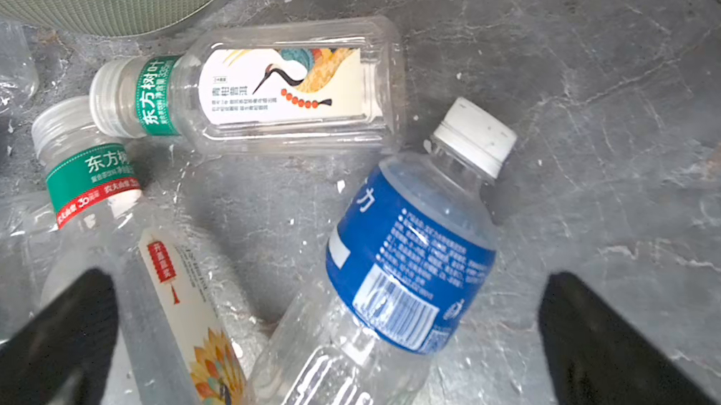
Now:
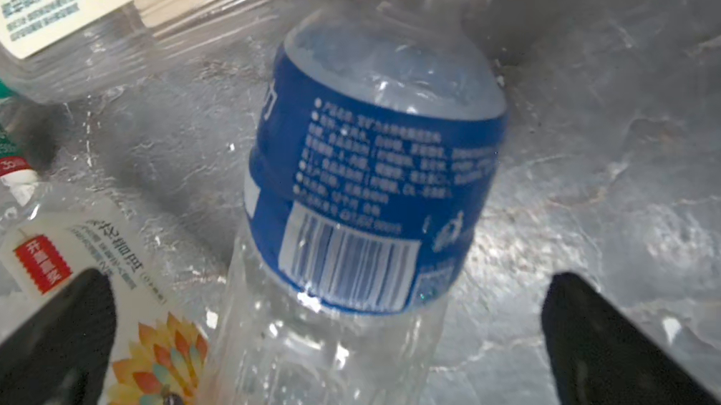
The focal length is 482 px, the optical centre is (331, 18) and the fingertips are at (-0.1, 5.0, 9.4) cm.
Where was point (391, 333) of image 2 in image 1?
[405, 365]
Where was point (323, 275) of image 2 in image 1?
[381, 312]
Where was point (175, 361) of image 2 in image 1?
[225, 363]
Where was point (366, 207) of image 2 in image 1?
[417, 278]
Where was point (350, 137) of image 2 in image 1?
[418, 235]
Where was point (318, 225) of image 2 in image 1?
[387, 281]
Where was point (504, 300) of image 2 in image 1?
[457, 387]
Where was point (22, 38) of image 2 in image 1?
[219, 112]
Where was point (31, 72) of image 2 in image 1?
[216, 133]
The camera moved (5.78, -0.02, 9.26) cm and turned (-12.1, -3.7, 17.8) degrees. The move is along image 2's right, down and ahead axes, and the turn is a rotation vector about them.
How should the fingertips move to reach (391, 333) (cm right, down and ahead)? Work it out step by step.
Match in image 1: (405, 365)
Lens distortion: small, but non-square pixels can throw off triangulation
Depth ≈ 11.4 cm
Right of the camera ≈ 1.4 cm
Down from the camera ≈ 7.0 cm
Offset = (right, down, depth) − fingertips = (1.4, 7.0, 11.4) − (-0.1, 5.0, 9.4) = (1.5, 2.0, 2.0) cm
Between the fingers? no
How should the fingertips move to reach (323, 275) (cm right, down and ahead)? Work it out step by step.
Match in image 1: (381, 312)
Lens distortion: small
Corrected for the turn = (381, 312) rotated by (12.1, 3.7, -17.8) degrees = (472, 160)
Parallax in x = 472 − 323 = 149 px
Pixels from centre = 472 − 331 = 141 px
Depth = (focal length × move right − pixels from centre × move ahead) / parallax = (482 × 5.78 − 141 × 9.26) / 149 = (2785.96 − 1305.66) / 149 = 1480.3 / 149 = 9.9 cm
Right of the camera ≈ -0.2 cm
Down from the camera ≈ 5.0 cm
Offset = (right, down, depth) − fingertips = (-0.2, 5.0, 9.9) − (-0.1, 5.0, 9.4) = (-0.1, 0.0, 0.5) cm
Between the fingers? yes
